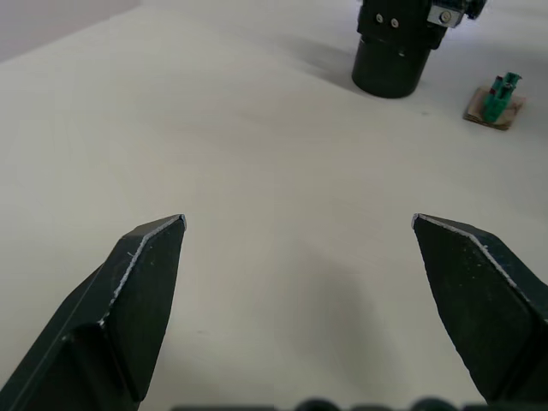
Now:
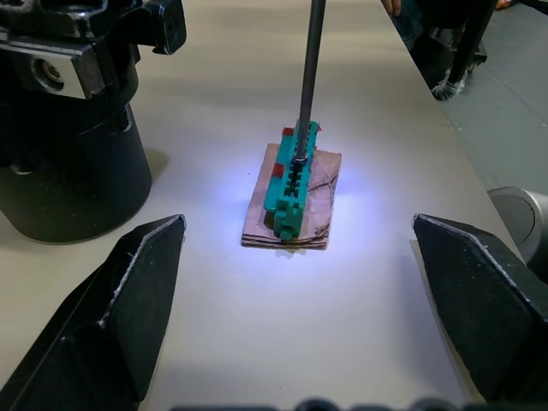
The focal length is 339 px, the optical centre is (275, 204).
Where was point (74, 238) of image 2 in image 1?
[386, 96]
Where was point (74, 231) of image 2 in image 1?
[389, 93]
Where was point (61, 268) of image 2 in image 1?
[379, 106]
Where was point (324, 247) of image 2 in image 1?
[504, 130]
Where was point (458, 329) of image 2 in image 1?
on the gripper
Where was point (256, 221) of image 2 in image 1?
[472, 112]
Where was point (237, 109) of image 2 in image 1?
[459, 63]
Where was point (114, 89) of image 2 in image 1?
[443, 31]
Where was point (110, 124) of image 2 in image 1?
[432, 46]
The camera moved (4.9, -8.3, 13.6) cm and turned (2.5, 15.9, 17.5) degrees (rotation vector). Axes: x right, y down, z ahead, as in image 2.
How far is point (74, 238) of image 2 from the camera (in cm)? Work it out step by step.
In image 1: (386, 96)
Lens distortion: small
Corrected for the turn = (386, 96) rotated by (-2.5, -15.9, -17.5) degrees = (256, 103)
Disparity in x = 256 − 74 = 182 px
Pixels from centre = 256 − 275 = -19 px
Depth = (focal length × move right − pixels from centre × move ahead) / disparity = (339 × 4.9 − (-19) × 13.6) / 182 = (1661.1 − (-258.4)) / 182 = 1919.5 / 182 = 10.5 cm
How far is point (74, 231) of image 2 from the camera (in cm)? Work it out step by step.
In image 1: (389, 93)
Lens distortion: small
Corrected for the turn = (389, 93) rotated by (-2.5, -15.9, -17.5) degrees = (258, 99)
Disparity in x = 258 − 74 = 184 px
Pixels from centre = 258 − 275 = -17 px
Depth = (focal length × move right − pixels from centre × move ahead) / disparity = (339 × 4.9 − (-17) × 13.6) / 184 = (1661.1 − (-231.2)) / 184 = 1892.3 / 184 = 10.3 cm
